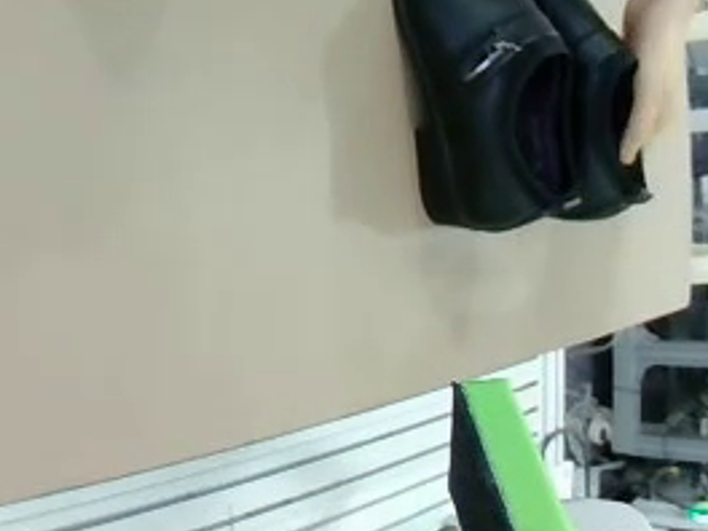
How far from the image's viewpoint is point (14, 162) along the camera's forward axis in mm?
441

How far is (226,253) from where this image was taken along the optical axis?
1.807 ft

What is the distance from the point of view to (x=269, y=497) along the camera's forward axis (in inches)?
30.85

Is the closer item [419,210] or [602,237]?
[419,210]

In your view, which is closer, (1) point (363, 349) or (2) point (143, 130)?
(2) point (143, 130)

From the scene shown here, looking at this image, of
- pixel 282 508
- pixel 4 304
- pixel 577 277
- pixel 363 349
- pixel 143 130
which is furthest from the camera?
pixel 577 277

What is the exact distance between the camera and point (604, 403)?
2968 millimetres

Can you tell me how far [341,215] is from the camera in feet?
2.05

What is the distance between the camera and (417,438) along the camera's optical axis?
0.93 metres

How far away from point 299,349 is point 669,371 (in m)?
2.58

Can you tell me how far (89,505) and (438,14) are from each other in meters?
0.41

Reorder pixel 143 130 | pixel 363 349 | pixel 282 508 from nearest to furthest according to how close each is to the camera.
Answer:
pixel 143 130 < pixel 363 349 < pixel 282 508

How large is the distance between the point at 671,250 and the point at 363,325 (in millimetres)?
544

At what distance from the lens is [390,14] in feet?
2.15

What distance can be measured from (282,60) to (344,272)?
142 millimetres

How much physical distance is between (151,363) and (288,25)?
0.22m

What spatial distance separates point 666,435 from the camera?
9.472 ft

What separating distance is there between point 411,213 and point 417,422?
30.9 cm

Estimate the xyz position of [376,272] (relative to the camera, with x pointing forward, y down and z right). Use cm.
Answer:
(65.6, 0.5, 1.6)

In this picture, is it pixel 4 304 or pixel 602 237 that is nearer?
pixel 4 304

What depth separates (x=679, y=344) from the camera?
2.79 metres

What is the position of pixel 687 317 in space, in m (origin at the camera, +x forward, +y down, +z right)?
(2.961, 0.178, 1.052)

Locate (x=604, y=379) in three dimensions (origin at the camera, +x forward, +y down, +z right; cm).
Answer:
(296.9, 35.9, 78.2)
